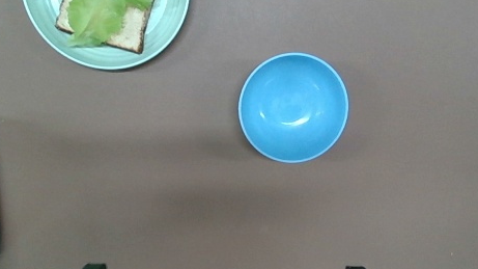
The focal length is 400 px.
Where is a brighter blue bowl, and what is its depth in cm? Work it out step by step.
Position in the image: (294, 100)
Edge pixels: (293, 53), (293, 162)
Apparent size = 162 - 53 = 109 px
True size ≈ 13.5 cm
Distance = focal length × true size / apparent size = 400 × 13.5 / 109 = 49.5 cm
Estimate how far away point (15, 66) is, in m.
0.512
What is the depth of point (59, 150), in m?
0.533
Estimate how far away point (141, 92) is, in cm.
52.8
